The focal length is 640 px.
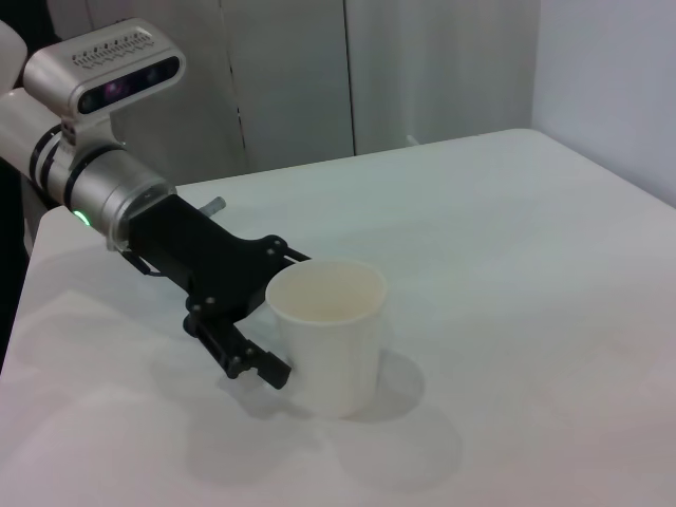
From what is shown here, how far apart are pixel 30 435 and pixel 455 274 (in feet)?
1.08

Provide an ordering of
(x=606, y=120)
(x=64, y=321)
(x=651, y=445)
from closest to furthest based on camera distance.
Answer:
(x=651, y=445), (x=64, y=321), (x=606, y=120)

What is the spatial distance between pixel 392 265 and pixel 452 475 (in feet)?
0.73

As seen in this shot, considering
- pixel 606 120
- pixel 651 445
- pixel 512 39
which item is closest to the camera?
pixel 651 445

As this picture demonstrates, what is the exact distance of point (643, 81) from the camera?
2.025ft

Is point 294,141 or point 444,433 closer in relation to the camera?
point 444,433

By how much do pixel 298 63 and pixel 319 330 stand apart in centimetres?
115.7

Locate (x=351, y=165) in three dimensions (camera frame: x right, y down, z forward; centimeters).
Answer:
(0.7, -10.4, 73.9)

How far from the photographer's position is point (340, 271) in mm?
399

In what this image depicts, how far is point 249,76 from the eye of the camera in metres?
1.40

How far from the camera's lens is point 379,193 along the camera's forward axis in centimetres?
67.1

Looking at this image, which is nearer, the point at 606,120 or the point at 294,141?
the point at 606,120

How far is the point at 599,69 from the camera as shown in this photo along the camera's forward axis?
0.67 m

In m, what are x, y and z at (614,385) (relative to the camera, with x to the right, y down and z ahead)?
(0.172, 0.083, 0.413)

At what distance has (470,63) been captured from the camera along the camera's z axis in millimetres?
1111

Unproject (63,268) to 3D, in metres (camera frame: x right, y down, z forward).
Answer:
(-0.249, 0.012, 0.571)

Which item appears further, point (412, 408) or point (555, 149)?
point (555, 149)

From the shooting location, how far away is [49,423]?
41.0 cm

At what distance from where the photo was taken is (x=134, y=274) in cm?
55.7

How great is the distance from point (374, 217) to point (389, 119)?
2.806 feet

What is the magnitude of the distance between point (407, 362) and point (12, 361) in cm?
28.3

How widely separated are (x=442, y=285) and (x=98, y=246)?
322 millimetres

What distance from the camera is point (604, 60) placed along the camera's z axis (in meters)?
0.66
